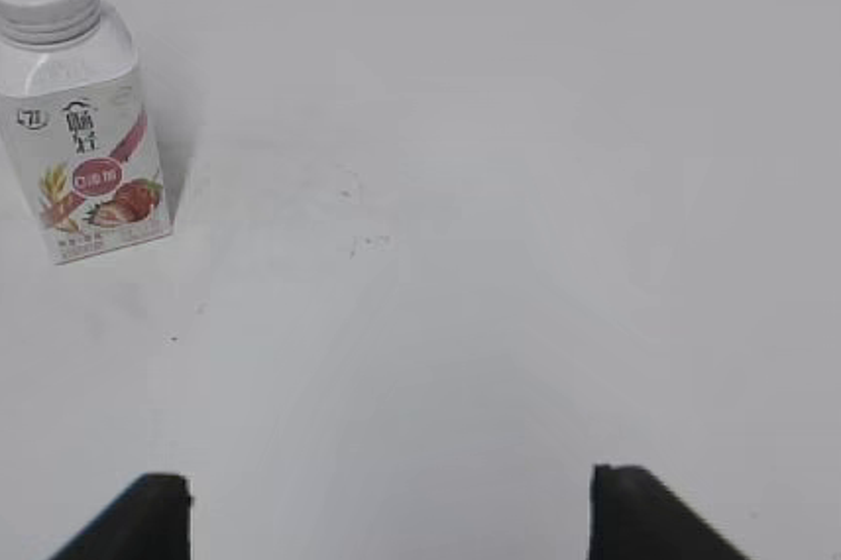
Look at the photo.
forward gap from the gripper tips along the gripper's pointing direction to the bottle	278 millimetres
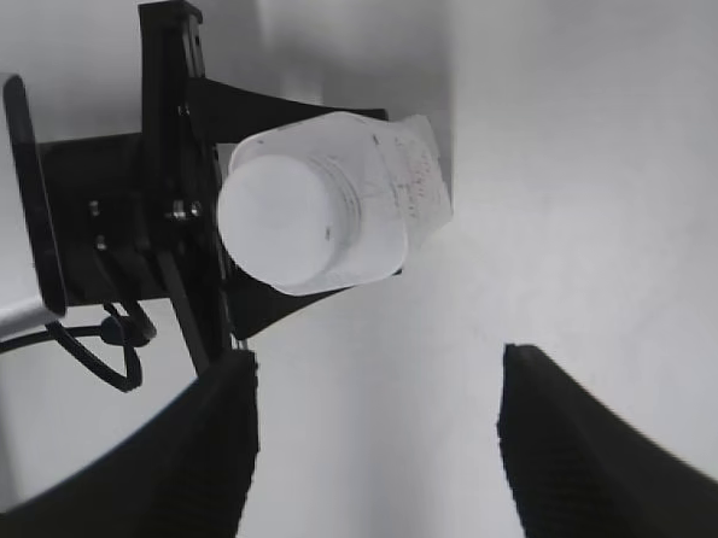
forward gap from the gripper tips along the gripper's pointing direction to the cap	59 millimetres
